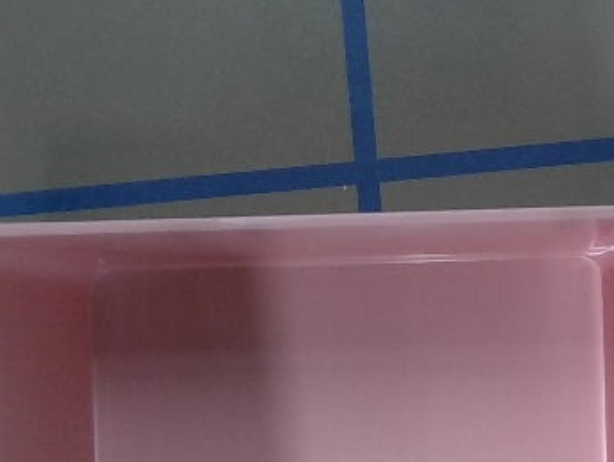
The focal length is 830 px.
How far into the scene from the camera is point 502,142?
13.96 inches

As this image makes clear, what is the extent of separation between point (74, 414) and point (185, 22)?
17.3 centimetres

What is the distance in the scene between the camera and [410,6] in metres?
0.364

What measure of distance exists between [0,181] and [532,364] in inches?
9.61

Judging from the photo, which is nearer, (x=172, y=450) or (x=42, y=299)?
(x=42, y=299)

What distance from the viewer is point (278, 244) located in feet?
1.016

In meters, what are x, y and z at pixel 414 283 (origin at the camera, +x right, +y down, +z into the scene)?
(0.046, 0.023, 0.352)

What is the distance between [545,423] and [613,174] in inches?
4.38

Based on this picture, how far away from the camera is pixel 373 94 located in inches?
14.29

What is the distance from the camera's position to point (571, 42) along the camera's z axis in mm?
354

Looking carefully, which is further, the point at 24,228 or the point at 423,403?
the point at 423,403

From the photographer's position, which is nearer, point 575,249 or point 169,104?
point 575,249

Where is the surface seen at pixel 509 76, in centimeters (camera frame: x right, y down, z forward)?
(8.7, -6.7, 35.6)

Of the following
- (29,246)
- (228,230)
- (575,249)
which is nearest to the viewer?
(228,230)

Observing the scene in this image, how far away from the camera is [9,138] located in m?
0.382

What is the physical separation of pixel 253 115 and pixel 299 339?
0.325ft

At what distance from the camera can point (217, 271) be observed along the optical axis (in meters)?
0.363

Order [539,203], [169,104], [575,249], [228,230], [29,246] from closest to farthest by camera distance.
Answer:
[228,230]
[29,246]
[575,249]
[539,203]
[169,104]

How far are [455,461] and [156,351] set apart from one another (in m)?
0.137

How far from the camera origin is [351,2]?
0.367 meters

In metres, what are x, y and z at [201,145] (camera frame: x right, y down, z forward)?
(-0.045, -0.036, 0.371)

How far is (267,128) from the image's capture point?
0.368m

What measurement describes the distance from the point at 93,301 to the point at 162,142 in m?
0.075
